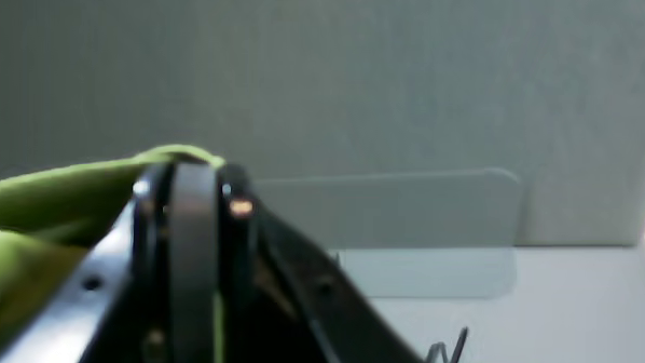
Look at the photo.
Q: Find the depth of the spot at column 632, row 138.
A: 0.504 metres
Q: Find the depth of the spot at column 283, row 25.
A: 0.441 metres
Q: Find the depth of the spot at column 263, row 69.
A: 0.464 metres
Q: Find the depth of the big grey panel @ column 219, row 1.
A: 0.427 metres
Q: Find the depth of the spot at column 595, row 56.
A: 0.458 metres
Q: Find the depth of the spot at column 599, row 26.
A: 0.443 metres
